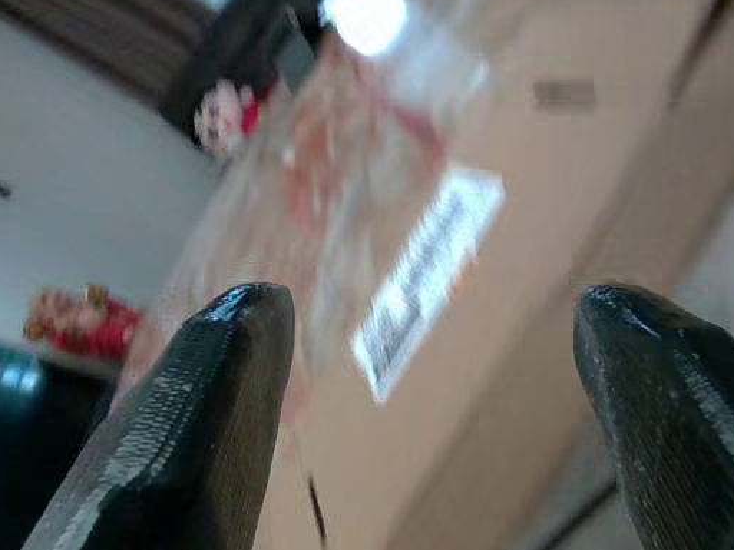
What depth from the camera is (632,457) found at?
80mm

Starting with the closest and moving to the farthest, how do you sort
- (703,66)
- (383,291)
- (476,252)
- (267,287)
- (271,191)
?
(267,287) < (703,66) < (476,252) < (383,291) < (271,191)

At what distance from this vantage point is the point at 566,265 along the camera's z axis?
16.7 cm

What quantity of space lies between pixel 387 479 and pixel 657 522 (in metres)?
0.135

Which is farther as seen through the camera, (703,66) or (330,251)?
(330,251)

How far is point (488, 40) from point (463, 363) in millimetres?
201

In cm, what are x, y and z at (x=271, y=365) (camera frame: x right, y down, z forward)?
(-1.4, 1.4, 8.9)

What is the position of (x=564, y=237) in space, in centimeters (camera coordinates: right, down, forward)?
(6.1, -1.2, 17.5)

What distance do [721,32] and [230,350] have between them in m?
0.167

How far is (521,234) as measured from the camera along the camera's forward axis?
19.4 cm

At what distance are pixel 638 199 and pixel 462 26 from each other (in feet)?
0.780

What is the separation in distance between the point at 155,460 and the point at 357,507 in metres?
0.163

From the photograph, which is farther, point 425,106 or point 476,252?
point 425,106

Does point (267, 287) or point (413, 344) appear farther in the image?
point (413, 344)

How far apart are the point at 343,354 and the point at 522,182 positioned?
0.407ft

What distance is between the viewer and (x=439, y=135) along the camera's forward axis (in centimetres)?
30.9

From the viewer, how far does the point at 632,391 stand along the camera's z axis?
78 millimetres

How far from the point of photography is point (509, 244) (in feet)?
0.647

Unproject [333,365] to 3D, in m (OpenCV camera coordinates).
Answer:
(-0.017, 0.045, 0.289)

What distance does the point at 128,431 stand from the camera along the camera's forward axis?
6.1 centimetres

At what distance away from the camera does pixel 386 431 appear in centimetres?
21.5

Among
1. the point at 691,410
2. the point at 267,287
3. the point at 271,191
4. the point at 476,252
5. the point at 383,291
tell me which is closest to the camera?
the point at 691,410

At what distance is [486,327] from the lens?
0.617ft
